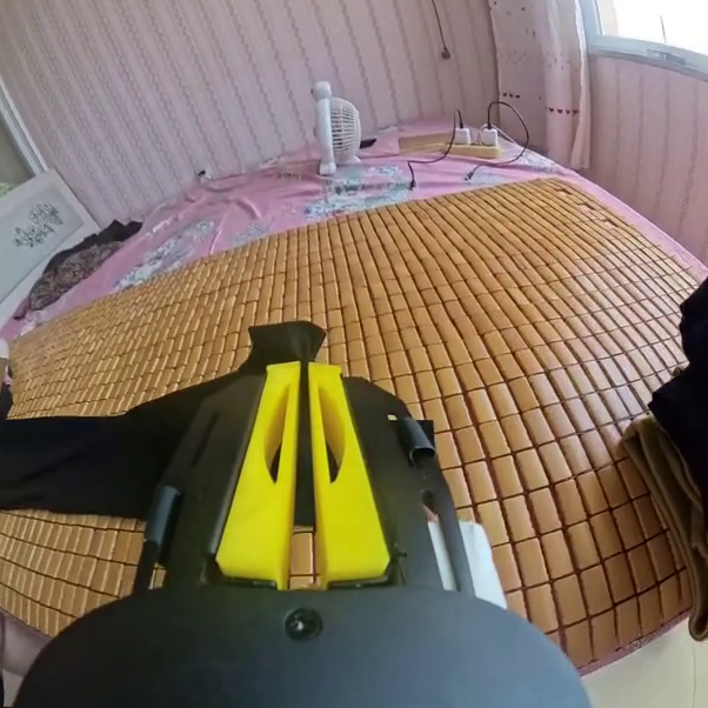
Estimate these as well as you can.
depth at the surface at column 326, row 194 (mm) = 944
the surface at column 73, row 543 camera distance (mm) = 295
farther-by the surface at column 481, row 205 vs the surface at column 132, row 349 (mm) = 107
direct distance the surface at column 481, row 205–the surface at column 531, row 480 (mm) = 634
